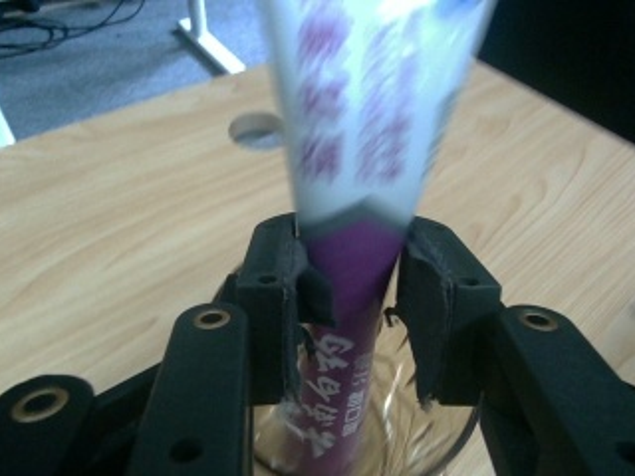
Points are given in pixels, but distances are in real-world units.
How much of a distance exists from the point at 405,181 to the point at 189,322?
4.9cm

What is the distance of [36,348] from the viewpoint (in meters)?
0.210

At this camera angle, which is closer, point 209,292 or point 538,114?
point 209,292

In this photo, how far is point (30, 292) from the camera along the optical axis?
0.229 meters

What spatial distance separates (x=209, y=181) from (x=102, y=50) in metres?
1.560

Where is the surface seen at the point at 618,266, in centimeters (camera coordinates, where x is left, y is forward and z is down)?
(-19.5, 28.1, 1.9)

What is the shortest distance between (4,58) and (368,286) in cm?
184.3

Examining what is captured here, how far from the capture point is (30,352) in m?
0.209

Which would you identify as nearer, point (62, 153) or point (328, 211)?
point (328, 211)

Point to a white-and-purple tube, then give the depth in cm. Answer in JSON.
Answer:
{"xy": [356, 149], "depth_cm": 8.1}

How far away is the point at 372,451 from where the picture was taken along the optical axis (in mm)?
193

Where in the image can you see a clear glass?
(443, 437)

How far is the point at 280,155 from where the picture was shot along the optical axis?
1.057 feet

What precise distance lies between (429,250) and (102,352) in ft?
0.617

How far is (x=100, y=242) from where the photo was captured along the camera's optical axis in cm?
25.5

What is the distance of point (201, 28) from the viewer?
153.6cm

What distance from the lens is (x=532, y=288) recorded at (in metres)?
0.263

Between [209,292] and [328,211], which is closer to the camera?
[328,211]

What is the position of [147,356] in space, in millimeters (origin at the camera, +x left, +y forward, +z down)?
(85, 213, 59)
